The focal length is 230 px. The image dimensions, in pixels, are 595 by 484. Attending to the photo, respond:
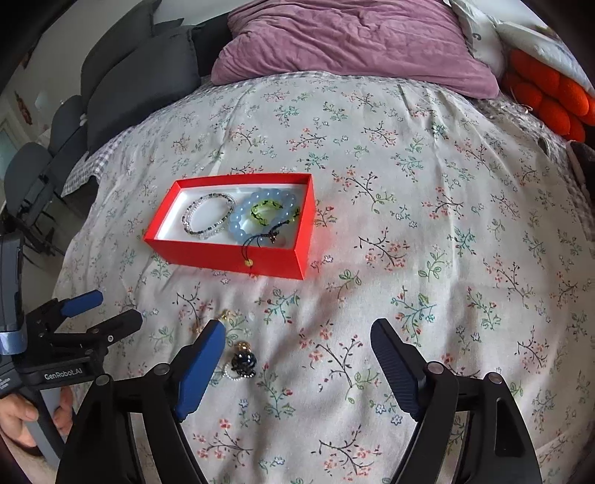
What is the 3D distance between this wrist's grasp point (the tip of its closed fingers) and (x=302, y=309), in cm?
8.0

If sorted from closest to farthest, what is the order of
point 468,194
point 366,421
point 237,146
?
point 366,421, point 468,194, point 237,146

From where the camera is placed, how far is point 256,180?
23.9cm

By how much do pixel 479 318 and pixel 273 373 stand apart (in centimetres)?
20.2

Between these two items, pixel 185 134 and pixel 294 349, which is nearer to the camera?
pixel 294 349

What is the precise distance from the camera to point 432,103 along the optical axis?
290mm

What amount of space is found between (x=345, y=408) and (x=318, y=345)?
0.06 metres

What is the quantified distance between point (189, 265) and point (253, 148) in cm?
20.9

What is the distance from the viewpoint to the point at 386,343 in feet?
0.30

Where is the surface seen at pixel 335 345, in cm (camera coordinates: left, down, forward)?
(-3.2, 7.2, 18.6)

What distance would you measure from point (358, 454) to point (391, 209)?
0.828ft

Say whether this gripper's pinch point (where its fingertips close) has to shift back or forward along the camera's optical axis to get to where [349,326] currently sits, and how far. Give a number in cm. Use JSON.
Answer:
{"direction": "forward", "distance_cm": 6.1}

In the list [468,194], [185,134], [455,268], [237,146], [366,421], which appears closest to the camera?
[366,421]

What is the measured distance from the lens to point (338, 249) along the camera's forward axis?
0.23 m

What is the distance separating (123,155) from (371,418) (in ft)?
2.62

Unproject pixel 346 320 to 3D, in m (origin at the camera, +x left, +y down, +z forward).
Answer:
(-0.042, 0.051, 0.193)

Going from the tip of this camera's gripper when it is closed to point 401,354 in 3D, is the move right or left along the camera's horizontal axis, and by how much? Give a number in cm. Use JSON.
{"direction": "right", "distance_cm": 3.9}

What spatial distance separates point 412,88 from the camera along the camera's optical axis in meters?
0.32

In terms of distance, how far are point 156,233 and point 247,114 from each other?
0.27 meters

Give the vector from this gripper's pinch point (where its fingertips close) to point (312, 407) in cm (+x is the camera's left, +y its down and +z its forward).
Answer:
(-1.0, 8.5, 3.5)

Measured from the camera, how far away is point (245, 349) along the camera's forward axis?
20.2 cm

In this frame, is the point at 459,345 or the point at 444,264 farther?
the point at 444,264

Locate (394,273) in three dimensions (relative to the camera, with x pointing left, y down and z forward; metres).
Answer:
(-0.092, 0.010, 0.206)

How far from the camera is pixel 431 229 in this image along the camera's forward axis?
0.729ft

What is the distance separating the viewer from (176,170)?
0.35m

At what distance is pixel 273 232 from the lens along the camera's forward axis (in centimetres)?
20.3

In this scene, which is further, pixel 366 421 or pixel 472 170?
pixel 472 170
